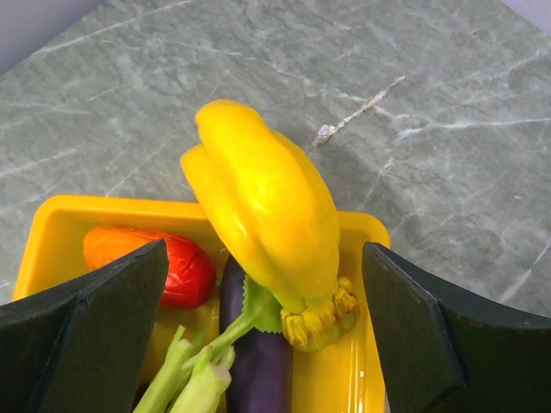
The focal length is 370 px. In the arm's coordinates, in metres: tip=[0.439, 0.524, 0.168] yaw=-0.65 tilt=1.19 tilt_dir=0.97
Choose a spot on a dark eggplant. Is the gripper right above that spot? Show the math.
Dark eggplant: pixel (260, 387)
Spot straight below the gripper: (278, 266)
Error right in the picture ≈ -0.021 m
Error up in the picture ≈ -0.065 m
Picture right, in the arm's axes = (cos(yaw), sin(yaw)) = (cos(-0.65), sin(-0.65)) = (0.796, -0.605)
Picture up, in the arm's axes = (-sin(yaw), cos(yaw)) = (0.605, 0.796)
Move = error right · picture right + error up · picture up = -0.021 · (0.796, -0.605) + (-0.065) · (0.605, 0.796) = (-0.056, -0.039) m
New position = tip + move = (0.439, 0.524) + (-0.056, -0.039) = (0.383, 0.485) m
Length of the move = √((-0.056)² + (-0.039)²) = 0.068 m
Lined up (within 0.02 m)? 0.068 ≥ 0.02, so no
